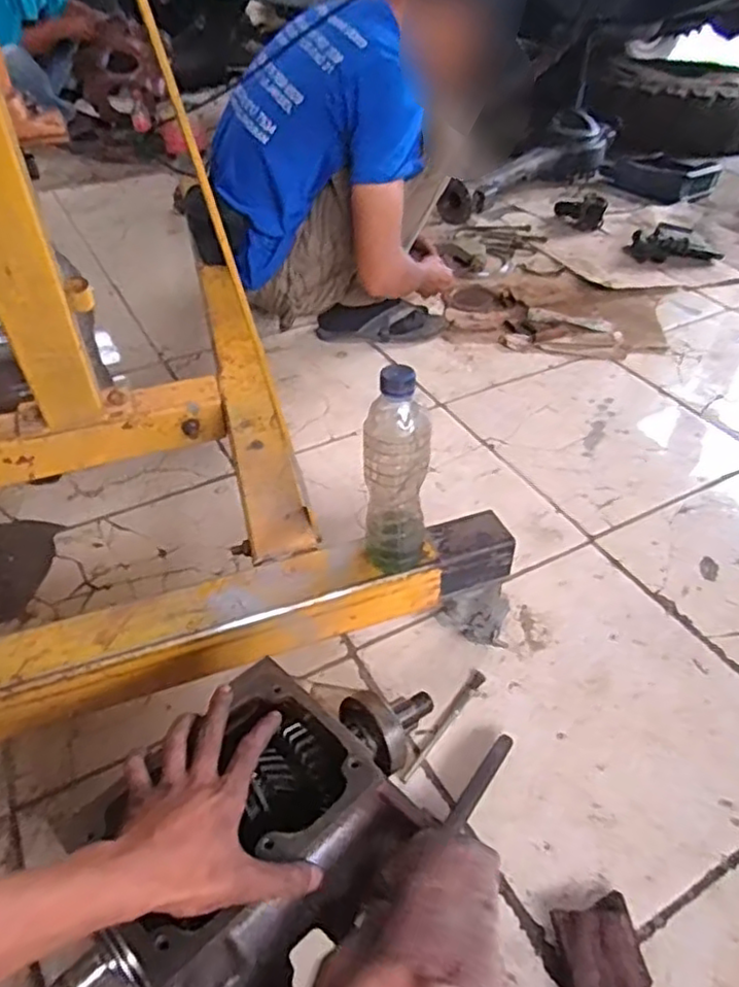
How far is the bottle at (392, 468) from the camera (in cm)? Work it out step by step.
Edge pixels: (396, 364), (396, 572)
Physical span across the line of sight ≈ 20.7 cm
Span in pixels = 572 - 364 = 208 px
Focal length ≈ 680 px
Depth = focal length * physical span / span in pixels = 680 * 20.7 / 208 = 67.7 cm
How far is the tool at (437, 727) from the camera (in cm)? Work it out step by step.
Edge pixels: (481, 672), (400, 781)
Physical span across the line of sight ≈ 15.6 cm
Span in pixels = sqrt((481 - 400)^2 + (781 - 672)^2) = 136 px
Depth = focal length * physical span / span in pixels = 680 * 15.6 / 136 = 78.0 cm
